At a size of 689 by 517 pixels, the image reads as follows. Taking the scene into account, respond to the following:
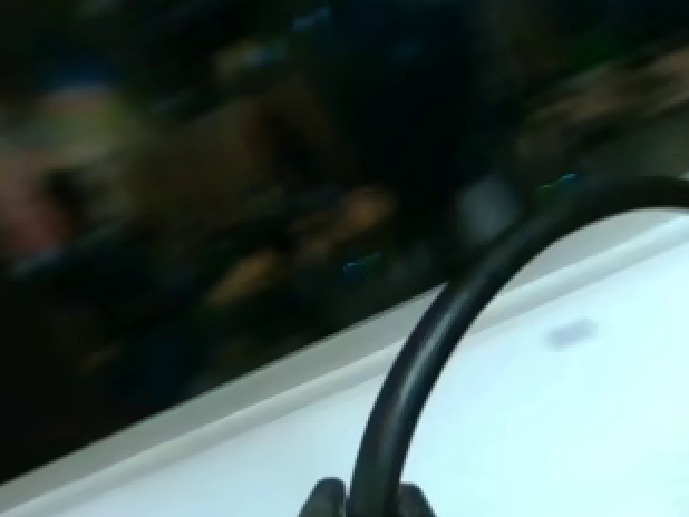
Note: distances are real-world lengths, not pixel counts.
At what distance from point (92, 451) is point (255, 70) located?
361mm

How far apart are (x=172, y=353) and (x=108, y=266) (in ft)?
0.330

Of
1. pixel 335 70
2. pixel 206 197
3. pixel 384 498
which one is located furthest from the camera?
pixel 206 197

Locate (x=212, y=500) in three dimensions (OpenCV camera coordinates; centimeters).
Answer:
(-11.2, 20.9, 63.0)

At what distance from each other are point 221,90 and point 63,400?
34.1 centimetres

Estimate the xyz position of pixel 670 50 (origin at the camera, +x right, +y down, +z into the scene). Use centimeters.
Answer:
(26.1, -16.7, 56.4)

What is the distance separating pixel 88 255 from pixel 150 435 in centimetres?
17.7

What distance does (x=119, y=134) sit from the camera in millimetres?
645

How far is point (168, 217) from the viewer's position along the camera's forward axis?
26.01 inches

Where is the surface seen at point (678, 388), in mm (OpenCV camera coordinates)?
(263, 102, 555)

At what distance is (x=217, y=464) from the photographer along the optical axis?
61.9 cm

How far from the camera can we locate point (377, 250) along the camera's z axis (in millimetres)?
647

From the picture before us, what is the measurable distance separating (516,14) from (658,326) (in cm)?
27.1

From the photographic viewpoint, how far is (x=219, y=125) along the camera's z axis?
63.4cm

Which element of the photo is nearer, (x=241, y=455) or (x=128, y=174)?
(x=241, y=455)

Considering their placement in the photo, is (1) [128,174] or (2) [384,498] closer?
(2) [384,498]

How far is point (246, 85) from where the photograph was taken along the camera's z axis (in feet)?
2.035

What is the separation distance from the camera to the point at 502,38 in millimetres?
583

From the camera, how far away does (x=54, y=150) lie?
65.6 cm

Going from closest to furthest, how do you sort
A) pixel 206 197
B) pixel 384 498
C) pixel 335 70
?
pixel 384 498 → pixel 335 70 → pixel 206 197

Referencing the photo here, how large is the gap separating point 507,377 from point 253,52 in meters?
0.340

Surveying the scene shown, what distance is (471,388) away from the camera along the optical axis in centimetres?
57.3

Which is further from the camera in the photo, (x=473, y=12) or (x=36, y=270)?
(x=36, y=270)
